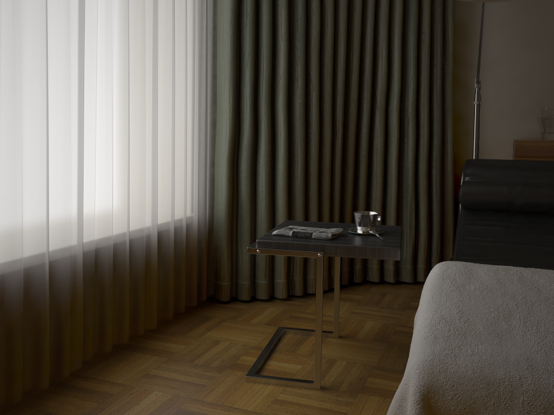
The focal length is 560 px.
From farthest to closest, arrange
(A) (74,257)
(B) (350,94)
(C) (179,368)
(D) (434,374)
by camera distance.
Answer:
(B) (350,94)
(C) (179,368)
(A) (74,257)
(D) (434,374)

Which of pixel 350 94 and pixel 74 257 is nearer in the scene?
pixel 74 257

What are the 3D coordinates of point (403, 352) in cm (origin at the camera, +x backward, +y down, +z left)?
(-241, 61, -53)

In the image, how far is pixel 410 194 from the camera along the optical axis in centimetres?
340

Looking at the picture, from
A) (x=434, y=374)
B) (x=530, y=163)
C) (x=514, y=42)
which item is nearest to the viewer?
(x=434, y=374)

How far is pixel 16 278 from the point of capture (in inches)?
71.3

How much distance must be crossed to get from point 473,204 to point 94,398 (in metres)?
1.74

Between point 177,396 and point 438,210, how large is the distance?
2.07 metres

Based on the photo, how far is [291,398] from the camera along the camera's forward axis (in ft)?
6.53

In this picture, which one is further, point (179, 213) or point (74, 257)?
point (179, 213)

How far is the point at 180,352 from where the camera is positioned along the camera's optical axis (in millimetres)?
2388

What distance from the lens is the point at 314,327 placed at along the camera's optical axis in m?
2.70

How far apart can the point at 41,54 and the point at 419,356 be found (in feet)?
4.81

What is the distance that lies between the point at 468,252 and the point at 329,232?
28.0 inches

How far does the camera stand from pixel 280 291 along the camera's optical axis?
3080mm

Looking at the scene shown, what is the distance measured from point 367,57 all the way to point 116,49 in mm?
1569

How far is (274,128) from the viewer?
9.91 ft

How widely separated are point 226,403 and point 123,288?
2.23 ft

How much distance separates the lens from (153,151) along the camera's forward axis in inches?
96.3

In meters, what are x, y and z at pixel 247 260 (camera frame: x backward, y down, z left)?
(-3.03, 0.28, 0.15)

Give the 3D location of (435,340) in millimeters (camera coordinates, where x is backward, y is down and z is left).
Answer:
(-1439, 331, -398)

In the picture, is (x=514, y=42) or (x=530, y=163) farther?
(x=514, y=42)

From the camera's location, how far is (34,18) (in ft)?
5.92
